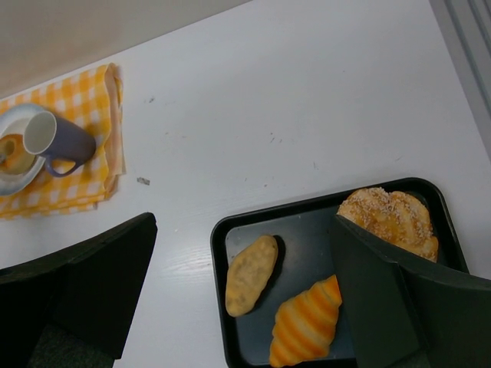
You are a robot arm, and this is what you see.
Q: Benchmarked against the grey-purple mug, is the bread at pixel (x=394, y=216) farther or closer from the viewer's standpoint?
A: Closer
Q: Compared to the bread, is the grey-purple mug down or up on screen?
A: Up
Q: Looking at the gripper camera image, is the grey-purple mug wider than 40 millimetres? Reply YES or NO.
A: YES
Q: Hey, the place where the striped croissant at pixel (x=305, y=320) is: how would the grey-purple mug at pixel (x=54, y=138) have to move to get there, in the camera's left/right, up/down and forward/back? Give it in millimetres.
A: Right 419 millimetres, down 259 millimetres, back 128 millimetres
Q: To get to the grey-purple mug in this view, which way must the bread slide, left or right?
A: Left
